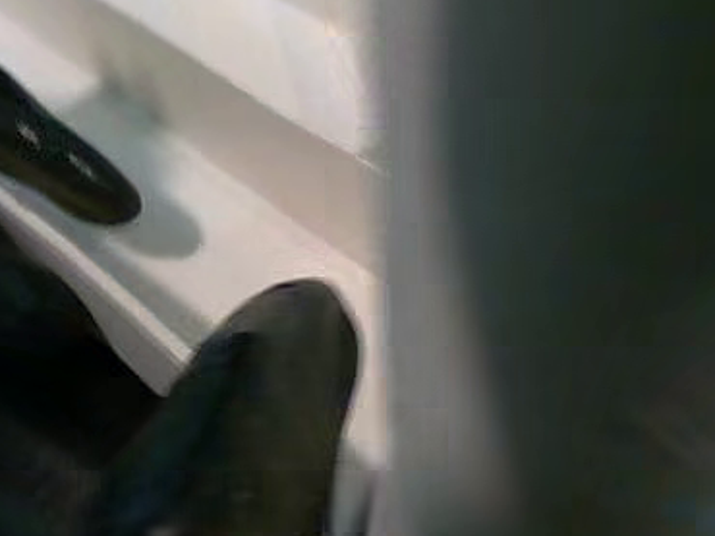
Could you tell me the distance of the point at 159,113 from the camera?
0.238 meters

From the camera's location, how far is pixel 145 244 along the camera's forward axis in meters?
0.213

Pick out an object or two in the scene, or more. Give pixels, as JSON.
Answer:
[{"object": "white leg", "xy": [700, 171]}]

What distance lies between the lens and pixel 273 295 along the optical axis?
0.306 feet

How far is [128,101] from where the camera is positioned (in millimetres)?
244
